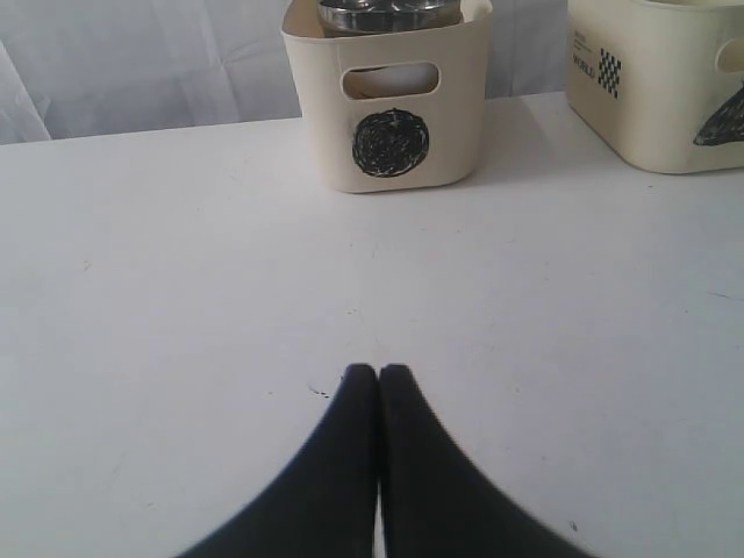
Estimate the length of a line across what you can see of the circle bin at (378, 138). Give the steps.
Actual size: about 15.5 cm
Edges: (299, 96), (484, 96)
Apparent size = 484 - 299 = 185 px
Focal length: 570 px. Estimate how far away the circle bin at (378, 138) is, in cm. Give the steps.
Distance from the camera = focal length * actual size / apparent size = 570 * 15.5 / 185 = 47.8 cm
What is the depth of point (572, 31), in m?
0.593
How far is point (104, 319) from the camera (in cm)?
41.3
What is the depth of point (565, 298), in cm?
38.6
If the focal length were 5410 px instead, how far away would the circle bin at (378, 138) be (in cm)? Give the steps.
Distance from the camera = focal length * actual size / apparent size = 5410 * 15.5 / 185 = 453.3 cm
